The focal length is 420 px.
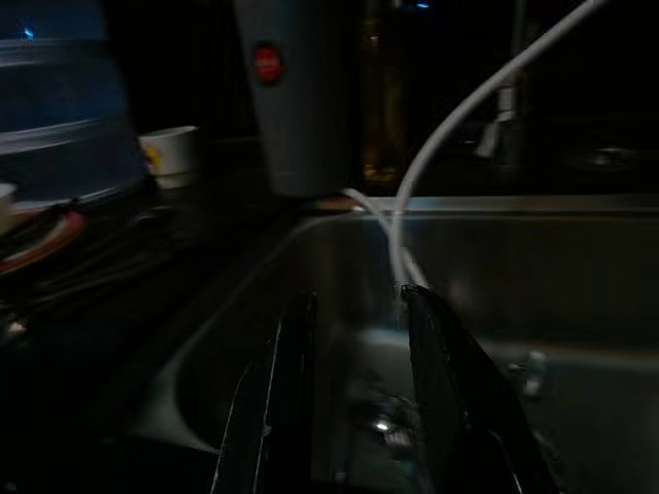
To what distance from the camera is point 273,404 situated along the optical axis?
0.07m

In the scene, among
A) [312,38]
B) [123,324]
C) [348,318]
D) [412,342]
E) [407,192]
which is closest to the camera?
[412,342]

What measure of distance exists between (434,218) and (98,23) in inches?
21.39

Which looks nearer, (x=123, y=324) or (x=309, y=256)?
(x=123, y=324)

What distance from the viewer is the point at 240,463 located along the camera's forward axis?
0.06 metres

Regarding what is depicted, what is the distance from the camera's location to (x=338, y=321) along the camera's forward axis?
21.64 inches

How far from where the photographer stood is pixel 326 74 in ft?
1.53

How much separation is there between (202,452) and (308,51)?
15.70 inches

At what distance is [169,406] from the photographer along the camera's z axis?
0.865 ft

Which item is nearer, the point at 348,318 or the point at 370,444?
the point at 370,444

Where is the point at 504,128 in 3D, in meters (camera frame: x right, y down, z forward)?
(0.199, -0.124, 0.465)

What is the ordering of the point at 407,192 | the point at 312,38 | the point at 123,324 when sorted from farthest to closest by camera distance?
the point at 312,38
the point at 407,192
the point at 123,324

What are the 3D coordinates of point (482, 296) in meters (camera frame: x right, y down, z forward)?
(0.188, 0.070, 0.501)

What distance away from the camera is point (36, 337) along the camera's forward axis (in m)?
0.29

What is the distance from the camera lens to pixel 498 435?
0.06 m

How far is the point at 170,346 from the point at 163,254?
115 mm

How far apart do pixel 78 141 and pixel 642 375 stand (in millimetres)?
747

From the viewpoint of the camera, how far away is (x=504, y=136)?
0.47 m

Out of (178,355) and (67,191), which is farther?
(67,191)

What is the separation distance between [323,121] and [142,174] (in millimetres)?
338

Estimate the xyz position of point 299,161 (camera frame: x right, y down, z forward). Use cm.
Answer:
(-3.4, -9.4, 50.3)

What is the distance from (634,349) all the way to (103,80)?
2.520 ft

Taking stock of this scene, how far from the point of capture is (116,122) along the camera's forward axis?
1.991 feet
